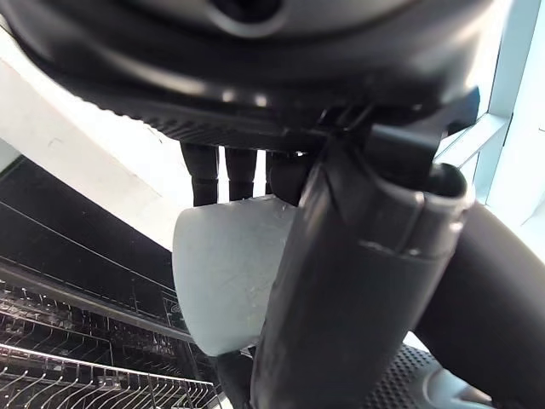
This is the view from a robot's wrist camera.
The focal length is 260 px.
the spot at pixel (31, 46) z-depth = 45 mm
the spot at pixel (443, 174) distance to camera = 53 mm
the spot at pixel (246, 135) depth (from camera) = 64 mm
